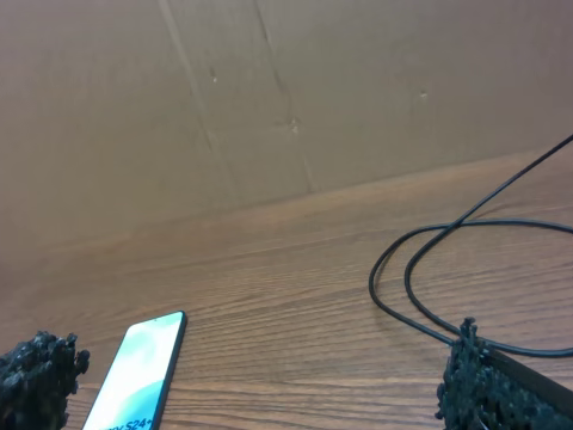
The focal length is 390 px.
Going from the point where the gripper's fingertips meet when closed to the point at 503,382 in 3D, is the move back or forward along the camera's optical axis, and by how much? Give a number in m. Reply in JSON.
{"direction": "back", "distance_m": 0.018}

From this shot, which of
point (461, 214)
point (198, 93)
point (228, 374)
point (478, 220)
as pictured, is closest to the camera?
point (228, 374)

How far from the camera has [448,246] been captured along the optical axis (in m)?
0.420

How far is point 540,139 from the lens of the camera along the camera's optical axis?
1.816ft

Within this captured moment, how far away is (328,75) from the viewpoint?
1.862ft

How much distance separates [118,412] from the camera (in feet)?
1.110

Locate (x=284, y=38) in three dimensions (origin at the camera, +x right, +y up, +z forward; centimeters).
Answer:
(-0.3, 25.4, 55.7)

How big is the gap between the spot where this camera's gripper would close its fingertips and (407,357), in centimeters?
25.3

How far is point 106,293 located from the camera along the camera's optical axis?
0.566 metres

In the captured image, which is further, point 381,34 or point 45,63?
point 45,63

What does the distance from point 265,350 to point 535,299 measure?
0.233 meters

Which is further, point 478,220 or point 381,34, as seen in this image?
point 381,34

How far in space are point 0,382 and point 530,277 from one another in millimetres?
386

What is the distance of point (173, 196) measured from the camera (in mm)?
720

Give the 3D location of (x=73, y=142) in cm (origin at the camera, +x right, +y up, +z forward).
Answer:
(-40.6, 13.8, 71.0)

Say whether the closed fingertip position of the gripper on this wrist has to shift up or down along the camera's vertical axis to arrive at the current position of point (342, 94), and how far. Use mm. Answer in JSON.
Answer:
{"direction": "up", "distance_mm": 211}

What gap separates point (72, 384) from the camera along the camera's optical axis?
91mm

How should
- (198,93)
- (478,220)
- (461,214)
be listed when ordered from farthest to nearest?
(198,93)
(461,214)
(478,220)

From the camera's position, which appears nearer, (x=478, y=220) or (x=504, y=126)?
(x=478, y=220)

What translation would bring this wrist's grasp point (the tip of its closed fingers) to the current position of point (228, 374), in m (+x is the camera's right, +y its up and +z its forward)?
(-0.047, -0.111, 0.257)

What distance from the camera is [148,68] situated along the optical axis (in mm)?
615

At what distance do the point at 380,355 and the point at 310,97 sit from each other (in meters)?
0.396

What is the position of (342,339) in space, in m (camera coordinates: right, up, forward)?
(0.049, -0.111, 0.349)

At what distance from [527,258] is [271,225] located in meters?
0.336

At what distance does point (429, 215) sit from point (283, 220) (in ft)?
0.695

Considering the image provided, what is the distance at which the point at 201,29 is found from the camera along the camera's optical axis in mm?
571

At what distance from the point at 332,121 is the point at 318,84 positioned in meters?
0.059
